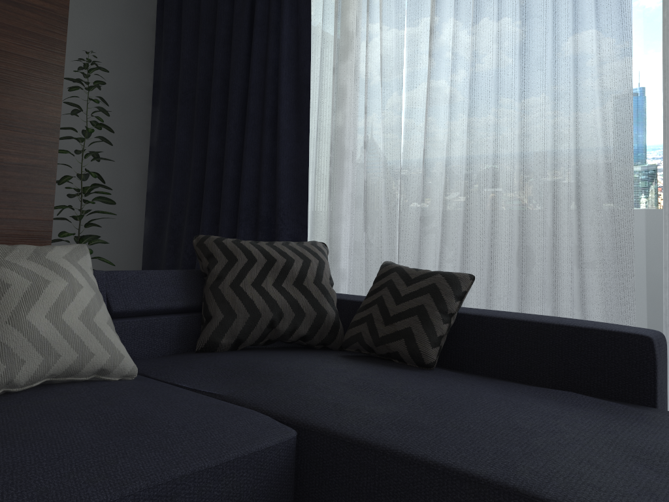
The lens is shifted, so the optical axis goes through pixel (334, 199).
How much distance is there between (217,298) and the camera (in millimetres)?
2161

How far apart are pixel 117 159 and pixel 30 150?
1488 millimetres

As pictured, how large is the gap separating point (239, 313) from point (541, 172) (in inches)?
58.0

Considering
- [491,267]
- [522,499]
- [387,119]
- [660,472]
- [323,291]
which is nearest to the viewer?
[522,499]

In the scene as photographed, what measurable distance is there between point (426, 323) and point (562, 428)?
663mm

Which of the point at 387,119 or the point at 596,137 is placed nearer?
the point at 596,137

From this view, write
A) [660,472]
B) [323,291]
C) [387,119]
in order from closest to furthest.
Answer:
[660,472] < [323,291] < [387,119]

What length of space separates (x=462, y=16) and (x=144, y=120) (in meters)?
2.55

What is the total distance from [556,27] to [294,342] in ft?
5.82

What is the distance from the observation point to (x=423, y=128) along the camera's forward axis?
3.02 meters

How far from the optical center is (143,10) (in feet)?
14.3

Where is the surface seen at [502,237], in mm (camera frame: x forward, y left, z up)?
(2669, -775, -176)

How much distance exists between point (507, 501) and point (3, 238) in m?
2.40

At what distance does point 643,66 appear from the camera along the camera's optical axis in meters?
2.44

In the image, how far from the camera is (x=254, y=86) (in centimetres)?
366

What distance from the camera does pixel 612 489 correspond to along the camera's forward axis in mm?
1060

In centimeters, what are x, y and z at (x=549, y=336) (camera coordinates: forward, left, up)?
(185, -69, -44)

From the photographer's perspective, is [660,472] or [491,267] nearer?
[660,472]

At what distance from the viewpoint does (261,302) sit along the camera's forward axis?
2158mm

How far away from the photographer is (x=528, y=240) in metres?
2.55

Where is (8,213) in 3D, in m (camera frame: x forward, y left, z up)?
(2.61, 1.48, -0.06)

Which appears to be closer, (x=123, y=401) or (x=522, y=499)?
(x=522, y=499)

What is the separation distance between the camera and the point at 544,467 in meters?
1.13
